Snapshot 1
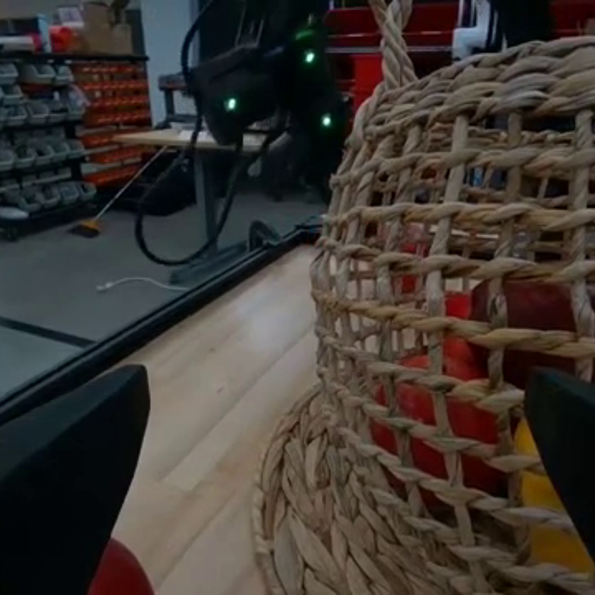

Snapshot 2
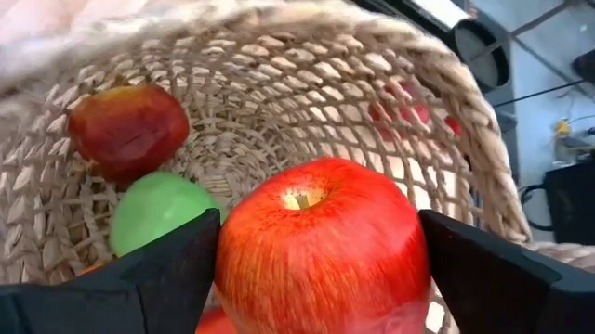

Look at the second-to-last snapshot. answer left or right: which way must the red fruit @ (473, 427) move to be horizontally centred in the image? left
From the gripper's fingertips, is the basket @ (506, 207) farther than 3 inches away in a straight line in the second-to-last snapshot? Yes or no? yes
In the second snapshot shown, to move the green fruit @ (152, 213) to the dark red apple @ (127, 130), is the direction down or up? up
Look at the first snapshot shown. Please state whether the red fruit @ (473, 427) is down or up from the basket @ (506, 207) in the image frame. down
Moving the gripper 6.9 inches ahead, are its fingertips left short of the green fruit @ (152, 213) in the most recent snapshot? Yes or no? no
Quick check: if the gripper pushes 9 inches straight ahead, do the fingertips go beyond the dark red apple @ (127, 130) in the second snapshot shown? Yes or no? yes
